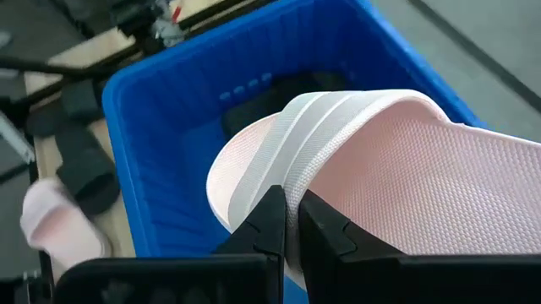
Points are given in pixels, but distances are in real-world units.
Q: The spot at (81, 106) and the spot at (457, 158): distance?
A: about 718 mm
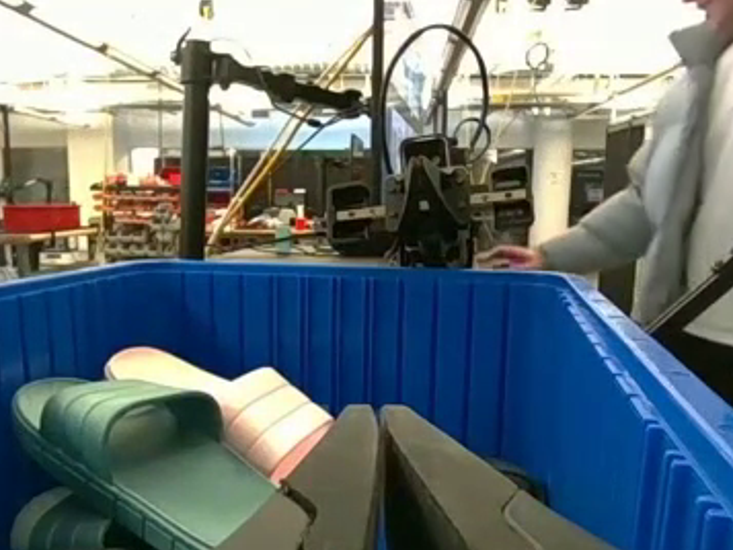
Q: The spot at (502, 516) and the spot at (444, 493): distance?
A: about 8 mm
